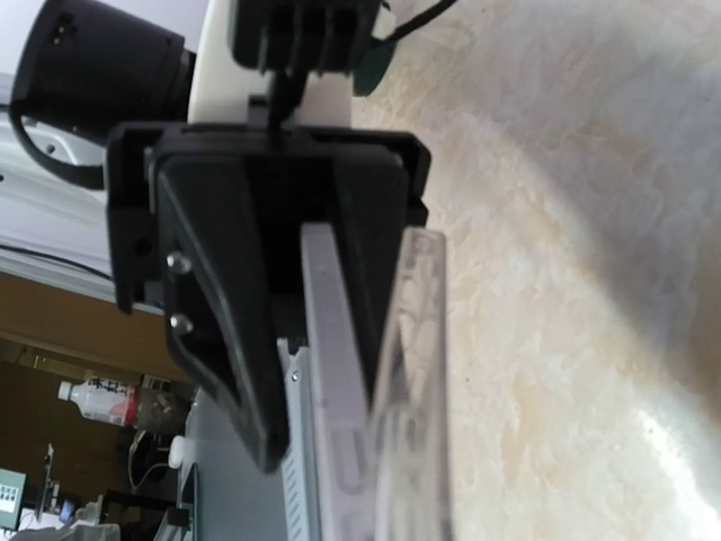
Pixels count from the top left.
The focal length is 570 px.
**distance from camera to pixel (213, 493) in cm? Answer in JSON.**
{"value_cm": 68.2}

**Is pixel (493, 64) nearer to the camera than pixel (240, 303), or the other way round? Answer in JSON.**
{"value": "pixel (240, 303)"}

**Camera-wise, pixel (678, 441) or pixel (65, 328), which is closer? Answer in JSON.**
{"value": "pixel (678, 441)"}

